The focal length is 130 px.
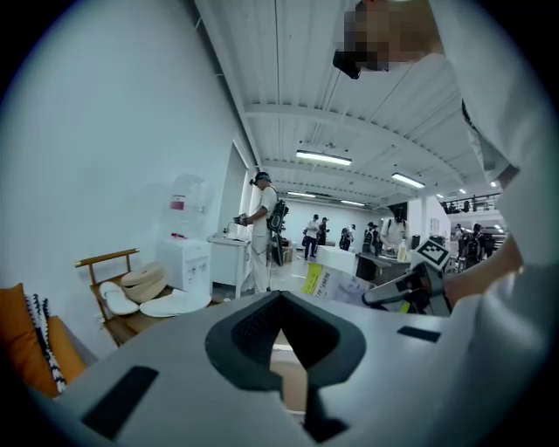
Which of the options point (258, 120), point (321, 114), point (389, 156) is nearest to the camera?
point (321, 114)

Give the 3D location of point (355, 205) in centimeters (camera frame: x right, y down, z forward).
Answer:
(293.6, -75.8, 455.3)

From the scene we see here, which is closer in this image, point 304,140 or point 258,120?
point 258,120

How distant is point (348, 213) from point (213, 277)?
461.2 cm

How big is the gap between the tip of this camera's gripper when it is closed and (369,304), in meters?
0.19

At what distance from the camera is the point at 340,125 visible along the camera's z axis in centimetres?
170.8

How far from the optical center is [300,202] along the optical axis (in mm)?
4665

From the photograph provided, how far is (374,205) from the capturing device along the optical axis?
14.442 ft

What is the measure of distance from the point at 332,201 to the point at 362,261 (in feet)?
9.47

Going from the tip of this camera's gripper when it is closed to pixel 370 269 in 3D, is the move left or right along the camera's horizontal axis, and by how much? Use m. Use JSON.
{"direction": "right", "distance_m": 1.726}

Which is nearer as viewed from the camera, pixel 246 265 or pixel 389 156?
pixel 246 265

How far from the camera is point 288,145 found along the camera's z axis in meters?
2.90

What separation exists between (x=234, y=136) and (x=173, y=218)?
199.6 cm

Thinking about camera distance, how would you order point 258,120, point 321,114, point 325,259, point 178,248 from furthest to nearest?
point 325,259, point 258,120, point 321,114, point 178,248

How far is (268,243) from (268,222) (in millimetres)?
283

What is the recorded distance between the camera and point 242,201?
362.2cm

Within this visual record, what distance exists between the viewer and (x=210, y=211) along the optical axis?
165.4cm

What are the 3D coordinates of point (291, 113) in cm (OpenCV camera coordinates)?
(20.0, -175.2, 169.5)

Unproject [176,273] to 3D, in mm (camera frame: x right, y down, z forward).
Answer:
(-695, 331, 742)

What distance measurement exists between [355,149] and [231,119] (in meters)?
2.66

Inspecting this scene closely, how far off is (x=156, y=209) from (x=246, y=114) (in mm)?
2012

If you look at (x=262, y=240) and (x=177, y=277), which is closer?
(x=177, y=277)

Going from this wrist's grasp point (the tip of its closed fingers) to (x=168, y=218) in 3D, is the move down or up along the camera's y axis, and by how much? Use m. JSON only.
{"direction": "up", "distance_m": 0.104}

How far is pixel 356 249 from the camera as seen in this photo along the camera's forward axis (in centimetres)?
441.7

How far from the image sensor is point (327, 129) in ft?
7.04

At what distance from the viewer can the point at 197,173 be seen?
1.26 metres

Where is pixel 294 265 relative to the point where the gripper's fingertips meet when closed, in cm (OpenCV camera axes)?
(47.5, 114.8, 369.1)
